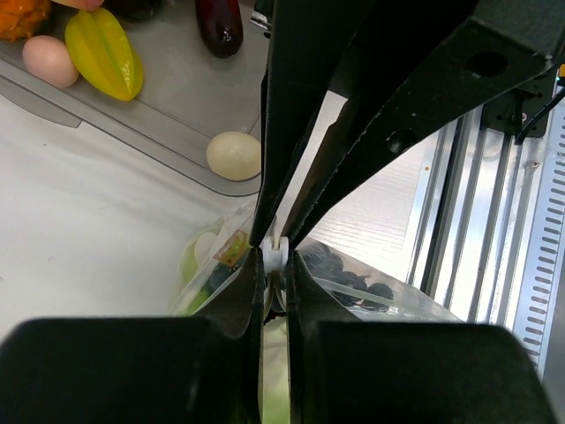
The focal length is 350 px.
| sideways offset of the aubergine at x=218, y=17 from fingertips | left: 66 mm |
| the aubergine at x=218, y=17 distance along gripper axis | 293 mm |
